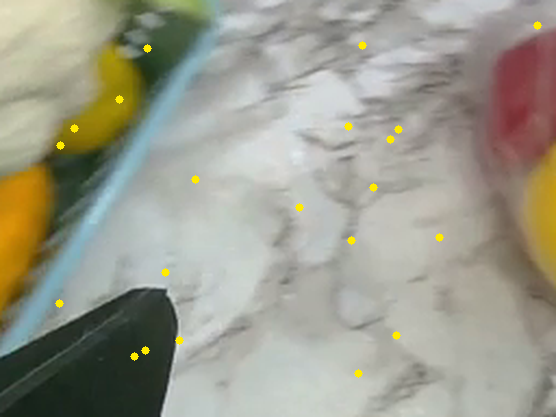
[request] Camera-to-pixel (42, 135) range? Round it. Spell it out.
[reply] Twenty-six centimetres
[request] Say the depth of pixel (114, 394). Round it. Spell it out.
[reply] Thirteen centimetres
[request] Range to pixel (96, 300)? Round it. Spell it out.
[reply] Thirty-eight centimetres
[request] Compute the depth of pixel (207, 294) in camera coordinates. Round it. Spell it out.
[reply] Thirty-nine centimetres
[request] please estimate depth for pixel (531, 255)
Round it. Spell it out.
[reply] Forty-two centimetres
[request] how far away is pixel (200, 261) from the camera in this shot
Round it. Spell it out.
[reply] Forty centimetres
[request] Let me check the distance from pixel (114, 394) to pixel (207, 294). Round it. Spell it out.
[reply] Twenty-six centimetres
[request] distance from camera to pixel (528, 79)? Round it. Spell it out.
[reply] Forty-one centimetres
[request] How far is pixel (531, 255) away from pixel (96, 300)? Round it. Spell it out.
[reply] Twenty-one centimetres
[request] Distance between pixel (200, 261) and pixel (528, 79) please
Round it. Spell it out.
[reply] Eighteen centimetres
